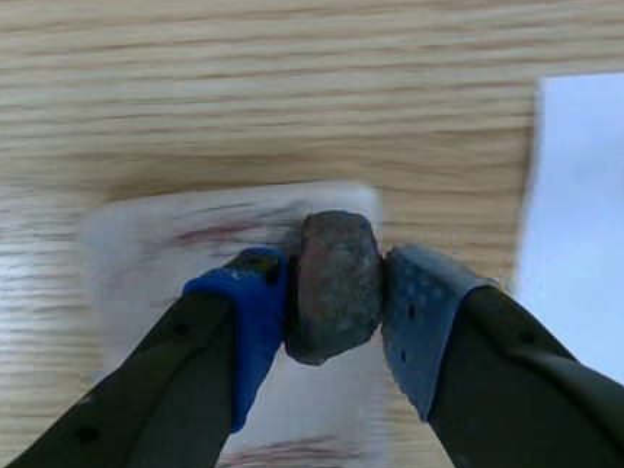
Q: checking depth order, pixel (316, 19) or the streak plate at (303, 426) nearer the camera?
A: Pixel (316, 19).
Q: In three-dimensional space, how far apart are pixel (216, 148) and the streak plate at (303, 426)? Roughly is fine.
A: ~66 millimetres.
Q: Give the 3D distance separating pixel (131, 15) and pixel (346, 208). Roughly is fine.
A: ~56 millimetres.
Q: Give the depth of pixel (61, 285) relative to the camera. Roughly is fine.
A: ~132 millimetres.
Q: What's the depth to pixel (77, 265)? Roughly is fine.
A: ~130 millimetres.
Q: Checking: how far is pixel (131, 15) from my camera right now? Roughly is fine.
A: ~109 millimetres.
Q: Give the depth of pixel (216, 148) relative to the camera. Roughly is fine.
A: ~120 millimetres.
